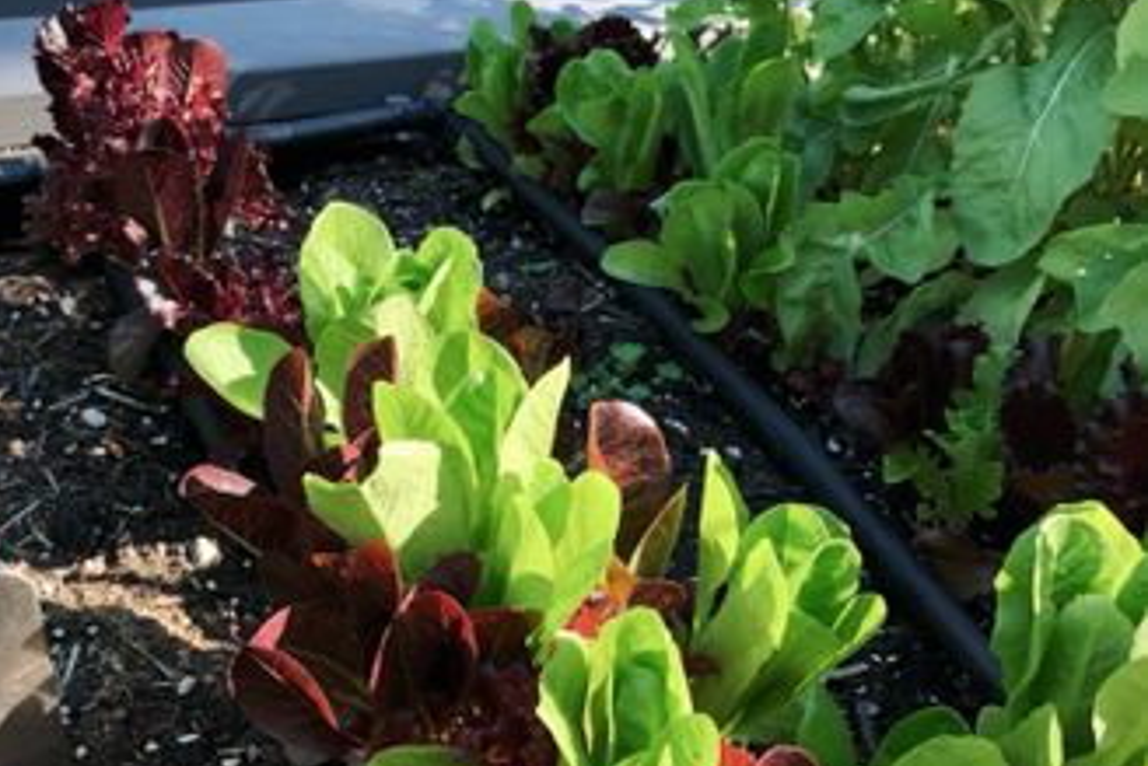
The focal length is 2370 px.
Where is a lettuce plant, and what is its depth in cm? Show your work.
Location: (432, 421)
Endpoints: (302, 246), (582, 599)
Apparent span = √((582 - 302)² + (599 - 246)²) = 451 px
Actual span ≈ 11.8 cm
Depth = focal length × actual span / apparent span = 2370 × 11.8 / 451 = 62.0 cm
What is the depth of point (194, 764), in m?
0.660
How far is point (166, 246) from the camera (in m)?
0.806
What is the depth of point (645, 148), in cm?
87.8
